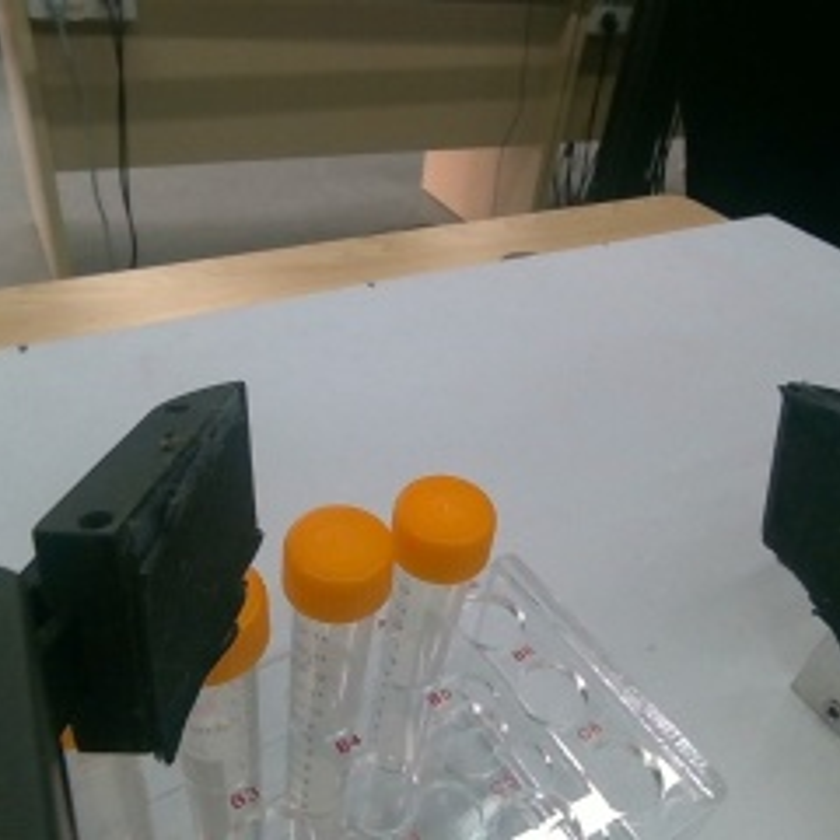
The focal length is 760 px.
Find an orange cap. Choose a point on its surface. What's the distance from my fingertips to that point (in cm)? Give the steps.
Where the fingertips would meet: at (500, 433), depth ≈ 11.2 cm
Orange cap: at (442, 512), depth ≈ 15.1 cm
Forward = object depth - fingertip depth = 15.1 - 11.2 = 3.9 cm
Right of the fingertips ≈ -0.8 cm
Down from the fingertips ≈ 1.6 cm
Straight-line distance = sqrt(forward^2 + right^2 + down^2) = sqrt(3.9^2 + (-0.8)^2 + 1.6^2) = 4.3 cm
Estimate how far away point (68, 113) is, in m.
1.39
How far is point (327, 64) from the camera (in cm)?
153.6
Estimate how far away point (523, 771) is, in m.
0.17
